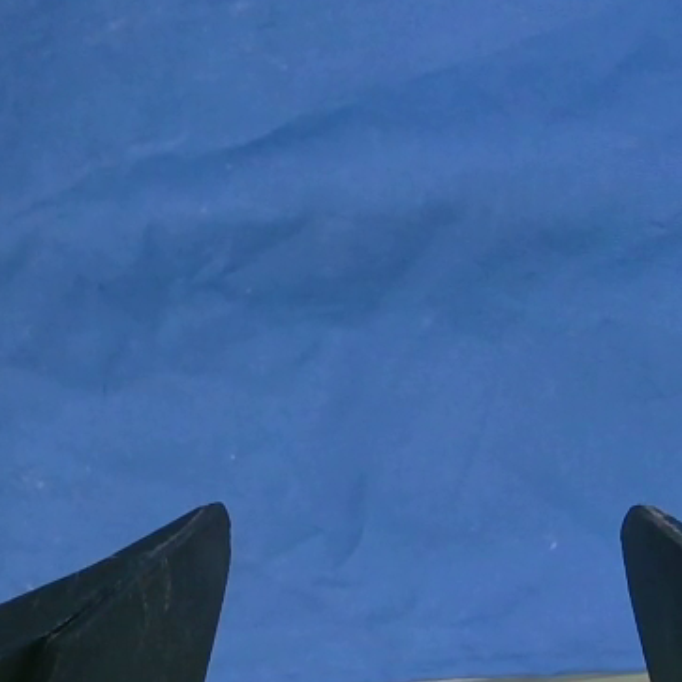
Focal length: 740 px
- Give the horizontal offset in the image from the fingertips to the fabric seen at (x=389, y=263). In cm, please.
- 1.5cm left
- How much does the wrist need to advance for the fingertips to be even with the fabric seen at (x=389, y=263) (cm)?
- about 14.7cm
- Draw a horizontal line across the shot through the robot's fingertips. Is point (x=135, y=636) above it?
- no
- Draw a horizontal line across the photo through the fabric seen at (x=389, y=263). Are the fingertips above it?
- no
